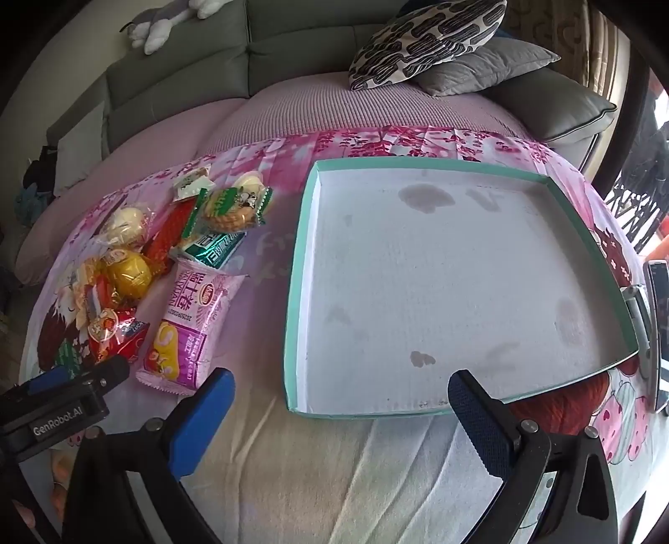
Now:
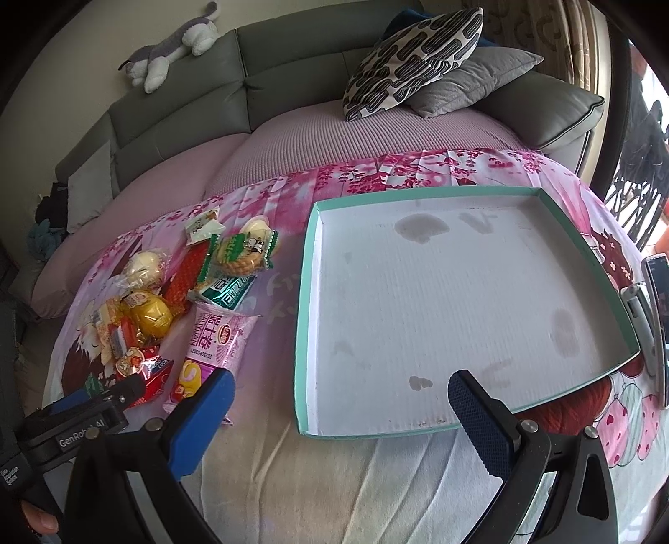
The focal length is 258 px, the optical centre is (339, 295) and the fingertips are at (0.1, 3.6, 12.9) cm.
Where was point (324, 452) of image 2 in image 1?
[314, 431]
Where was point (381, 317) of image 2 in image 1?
[382, 285]
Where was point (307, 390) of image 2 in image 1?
[297, 361]
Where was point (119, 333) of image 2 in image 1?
[94, 293]
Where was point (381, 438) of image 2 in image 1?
[378, 419]
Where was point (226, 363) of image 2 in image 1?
[207, 326]
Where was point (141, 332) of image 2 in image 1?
[116, 291]
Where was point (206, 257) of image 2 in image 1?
[192, 212]
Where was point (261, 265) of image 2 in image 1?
[252, 221]
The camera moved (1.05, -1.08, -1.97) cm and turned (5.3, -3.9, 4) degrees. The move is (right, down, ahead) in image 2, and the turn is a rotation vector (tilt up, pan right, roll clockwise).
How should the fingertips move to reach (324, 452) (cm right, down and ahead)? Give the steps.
In image 1: (314, 431)
Lens distortion: significant, but it mostly cancels in the depth
With the camera's turn undone = (314, 431) rotated by (-5.3, 3.9, -4) degrees = (342, 464)
Parallax in x = 342 − 324 = 18 px
Pixels from centre = 342 − 339 = 3 px
Depth = (focal length × move right − pixels from centre × move ahead) ÷ parallax = (258 × 1.05 − 3 × (-1.97)) ÷ 18 = (270.9 − (-5.91)) ÷ 18 = 276.81 ÷ 18 = 15.4 cm
Right of the camera ≈ -1.1 cm
Down from the camera ≈ 10.8 cm
From the fingertips = (right, down, depth) − fingertips = (-1.1, 10.8, 15.4) − (0.1, 3.6, 12.9) = (-1.2, 7.2, 2.5) cm
Is that point where the fingertips would close? no
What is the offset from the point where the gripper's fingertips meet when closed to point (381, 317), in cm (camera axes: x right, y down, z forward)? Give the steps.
In image 1: (382, 285)
Lens distortion: small
With the camera's turn undone = (382, 285) rotated by (-5.3, 3.9, -4) degrees = (400, 305)
Parallax in x = 400 − 381 = 19 px
Pixels from centre = 400 − 339 = 61 px
Depth = (focal length × move right − pixels from centre × move ahead) ÷ parallax = (258 × 1.05 − 61 × (-1.97)) ÷ 19 = (270.9 − (-120.17)) ÷ 19 = 391.07 ÷ 19 = 20.6 cm
Right of the camera = (x − centre x) × depth ÷ focal length = (381 − 339) × 20.6 ÷ 258 = 3.4 cm
Down from the camera = (y − centre y) × depth ÷ focal length = (317 − 295) × 20.6 ÷ 258 = 1.8 cm
From the fingertips = (right, down, depth) − fingertips = (3.4, 1.8, 20.6) − (0.1, 3.6, 12.9) = (3.3, -1.8, 7.7) cm
Is that point where the fingertips would close? no
